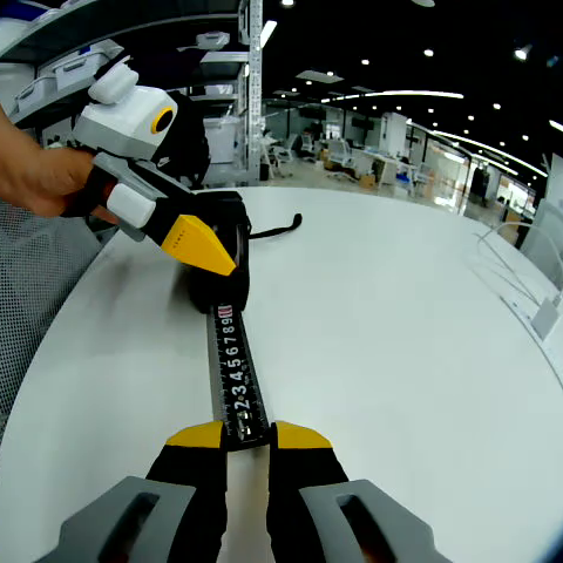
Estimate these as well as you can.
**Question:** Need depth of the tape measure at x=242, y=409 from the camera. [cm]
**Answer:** 11.9 centimeters.

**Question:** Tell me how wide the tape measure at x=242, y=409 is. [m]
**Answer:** 0.022 meters.

